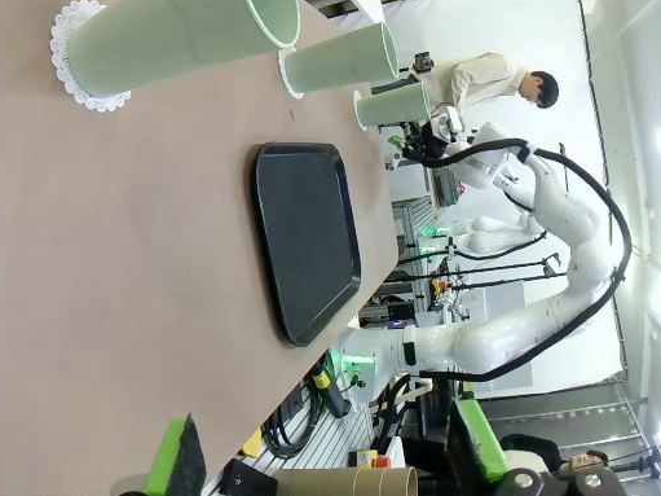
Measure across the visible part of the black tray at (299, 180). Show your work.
Physical span ≈ 28.1 cm
Edge pixels: (292, 144), (324, 326)
Span in pixels = √((324 - 292)² + (326 - 144)²) = 185 px
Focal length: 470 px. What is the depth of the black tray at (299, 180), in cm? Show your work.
Depth = focal length · physical span / span in pixels = 470 · 28.1 / 185 = 71.4 cm
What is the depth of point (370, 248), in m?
1.103
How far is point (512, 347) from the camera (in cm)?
97.2
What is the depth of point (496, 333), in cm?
97.8
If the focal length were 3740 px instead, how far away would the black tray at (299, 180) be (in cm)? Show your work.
Depth = focal length · physical span / span in pixels = 3740 · 28.1 / 185 = 568.1 cm
